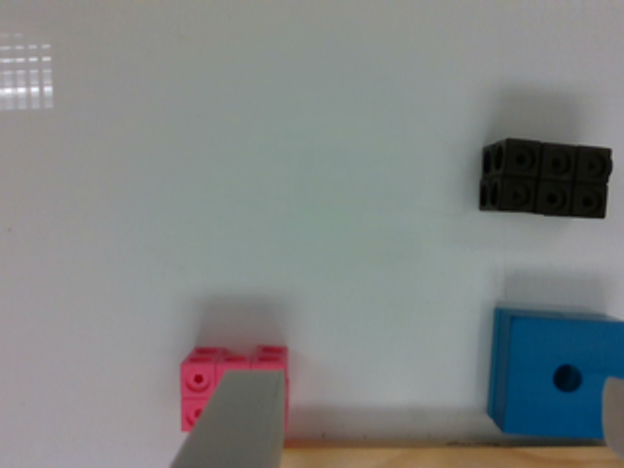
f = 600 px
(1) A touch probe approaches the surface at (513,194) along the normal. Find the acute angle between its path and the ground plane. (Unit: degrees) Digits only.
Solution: 82
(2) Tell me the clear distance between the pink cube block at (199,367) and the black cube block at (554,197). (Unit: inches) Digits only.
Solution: 7.6
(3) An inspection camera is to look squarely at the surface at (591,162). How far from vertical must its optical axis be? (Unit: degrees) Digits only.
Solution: 2
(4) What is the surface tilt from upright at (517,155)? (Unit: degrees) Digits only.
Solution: 84
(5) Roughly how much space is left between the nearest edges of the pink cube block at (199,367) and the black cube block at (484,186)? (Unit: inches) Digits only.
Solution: 6.9
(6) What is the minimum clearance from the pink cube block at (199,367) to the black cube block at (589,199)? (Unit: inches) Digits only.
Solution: 8.3
